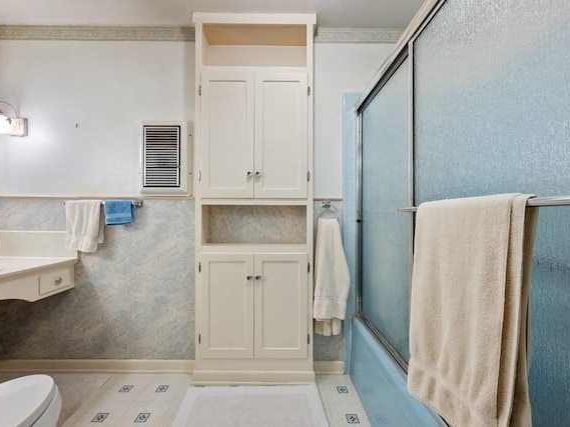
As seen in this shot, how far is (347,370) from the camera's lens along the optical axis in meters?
2.01

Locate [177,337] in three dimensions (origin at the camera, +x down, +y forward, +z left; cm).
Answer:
(84, 203, 72)

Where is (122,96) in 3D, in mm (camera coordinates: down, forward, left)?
(-794, 2034, 1098)

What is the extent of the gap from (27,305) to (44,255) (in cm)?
35

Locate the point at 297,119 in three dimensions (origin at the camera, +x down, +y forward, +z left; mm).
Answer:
(-588, 1884, -75)

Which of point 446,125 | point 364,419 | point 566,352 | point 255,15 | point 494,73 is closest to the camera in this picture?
point 566,352

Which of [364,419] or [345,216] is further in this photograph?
[345,216]

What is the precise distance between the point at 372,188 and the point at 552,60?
1.09m

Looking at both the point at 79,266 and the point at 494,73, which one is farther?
the point at 79,266

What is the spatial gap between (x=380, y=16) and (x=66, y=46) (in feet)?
6.87

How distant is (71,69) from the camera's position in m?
2.03

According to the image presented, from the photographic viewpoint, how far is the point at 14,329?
2.01 metres

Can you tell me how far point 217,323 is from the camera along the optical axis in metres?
1.85

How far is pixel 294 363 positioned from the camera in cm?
187

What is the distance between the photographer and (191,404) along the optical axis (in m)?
1.66

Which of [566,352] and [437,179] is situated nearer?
[566,352]

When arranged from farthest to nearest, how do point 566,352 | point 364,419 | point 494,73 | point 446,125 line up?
point 364,419
point 446,125
point 494,73
point 566,352

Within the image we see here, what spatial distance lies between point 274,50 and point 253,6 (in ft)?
1.04

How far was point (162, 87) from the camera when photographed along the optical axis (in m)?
2.04

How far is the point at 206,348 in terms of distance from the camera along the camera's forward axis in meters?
1.85

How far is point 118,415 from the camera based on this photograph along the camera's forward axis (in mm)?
1596

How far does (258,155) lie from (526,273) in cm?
150

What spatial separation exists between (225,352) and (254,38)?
6.70 ft
